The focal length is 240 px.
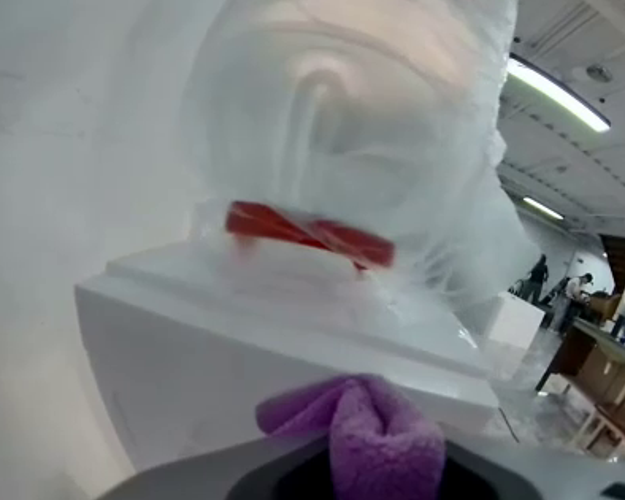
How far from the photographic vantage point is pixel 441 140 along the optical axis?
0.423ft

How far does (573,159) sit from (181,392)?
14.518 feet

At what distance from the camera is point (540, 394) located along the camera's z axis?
3.718 ft

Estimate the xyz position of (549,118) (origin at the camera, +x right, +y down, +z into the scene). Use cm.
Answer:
(263.5, -181.1, 189.7)

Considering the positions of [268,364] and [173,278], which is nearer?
[268,364]

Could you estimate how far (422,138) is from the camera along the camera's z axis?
5.07 inches

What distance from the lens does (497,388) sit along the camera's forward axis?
1.25 meters

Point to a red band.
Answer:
(310, 234)

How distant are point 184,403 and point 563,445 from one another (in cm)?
194.0

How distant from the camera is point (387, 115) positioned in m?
0.12

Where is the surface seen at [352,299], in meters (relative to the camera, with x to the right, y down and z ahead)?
(0.026, 0.032, 0.155)

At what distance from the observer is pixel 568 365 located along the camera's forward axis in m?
1.10

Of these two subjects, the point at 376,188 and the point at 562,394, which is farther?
the point at 562,394

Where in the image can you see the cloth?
(381,499)

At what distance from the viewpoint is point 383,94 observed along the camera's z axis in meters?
0.12

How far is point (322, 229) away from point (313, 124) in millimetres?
59

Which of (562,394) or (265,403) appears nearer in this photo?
(265,403)

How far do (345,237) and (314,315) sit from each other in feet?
0.17

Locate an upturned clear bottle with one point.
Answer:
[352,105]

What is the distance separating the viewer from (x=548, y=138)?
2186mm

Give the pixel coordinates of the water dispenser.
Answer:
(227, 356)
